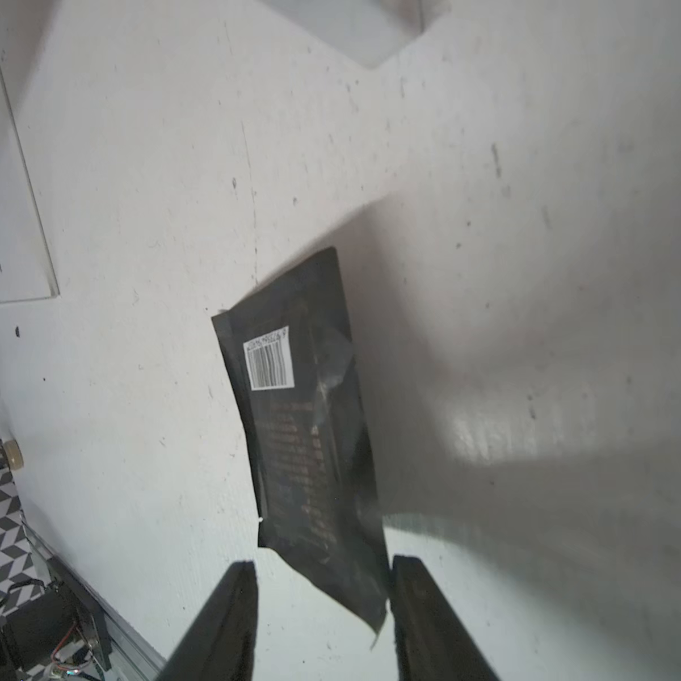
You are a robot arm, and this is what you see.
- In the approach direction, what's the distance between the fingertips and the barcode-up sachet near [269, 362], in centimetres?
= 3.4
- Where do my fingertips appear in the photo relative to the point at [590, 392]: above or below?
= below
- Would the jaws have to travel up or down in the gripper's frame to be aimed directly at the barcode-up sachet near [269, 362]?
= up
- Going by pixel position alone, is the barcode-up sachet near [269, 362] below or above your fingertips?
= above
